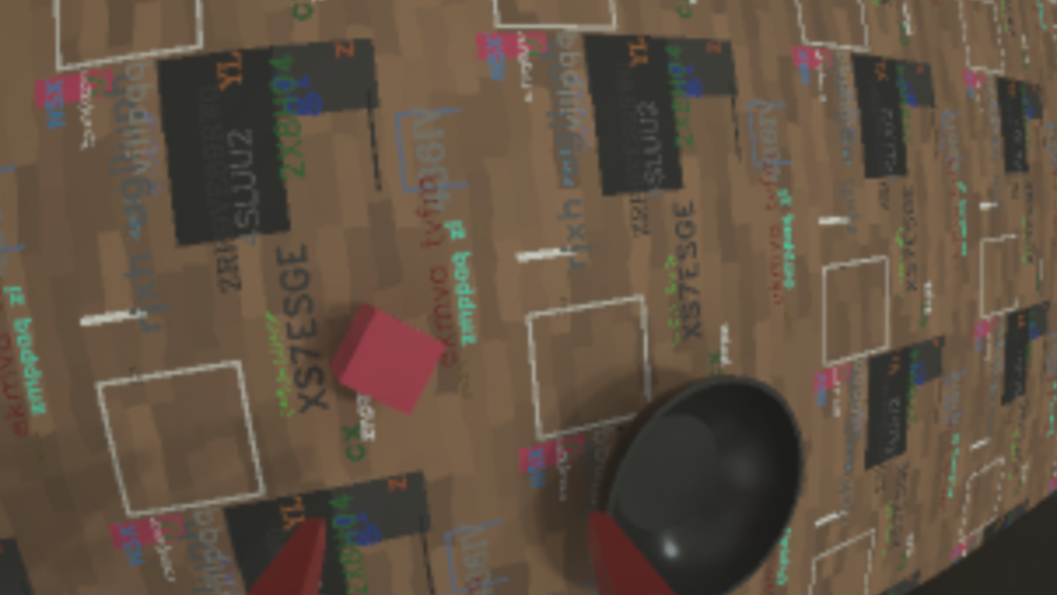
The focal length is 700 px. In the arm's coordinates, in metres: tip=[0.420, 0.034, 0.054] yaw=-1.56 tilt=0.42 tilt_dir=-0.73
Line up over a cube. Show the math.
Cube: at (386, 358)
Where the gripper would land: (370, 410)
Error right in the image ~ 0.001 m
Error up in the image ~ 0.026 m
Image right, in the arm's axes = (cos(yaw), sin(yaw)) = (cos(-1.56), sin(-1.56)) = (0.011, -1.000)
Image up, in the arm's axes = (-sin(yaw), cos(yaw)) = (1.000, 0.011)
Move = error right * image right + error up * image up = 0.001 * (0.011, -1.000) + 0.026 * (1.000, 0.011) = (0.026, -0.001) m
New position = tip + move = (0.420, 0.034) + (0.026, -0.001) = (0.446, 0.033) m
Length of the move = sqrt(0.026**2 + (-0.001)**2) = 0.026 m
Already lined up (within 0.02 m)? 0.026 >= 0.02, so no
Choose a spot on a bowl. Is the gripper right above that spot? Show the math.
Bowl: at (705, 484)
Where the gripper would land: (370, 410)
Error right in the image ~ 0.161 m
Error up in the image ~ -0.054 m
Image right, in the arm's axes = (cos(yaw), sin(yaw)) = (cos(-1.56), sin(-1.56)) = (0.011, -1.000)
Image up, in the arm's axes = (-sin(yaw), cos(yaw)) = (1.000, 0.011)
Move = error right * image right + error up * image up = 0.161 * (0.011, -1.000) + (-0.054) * (1.000, 0.011) = (-0.052, -0.162) m
New position = tip + move = (0.420, 0.034) + (-0.052, -0.162) = (0.368, -0.128) m
Length of the move = sqrt((-0.052)**2 + (-0.162)**2) = 0.170 m
Lined up (within 0.02 m)? 0.170 >= 0.02, so no
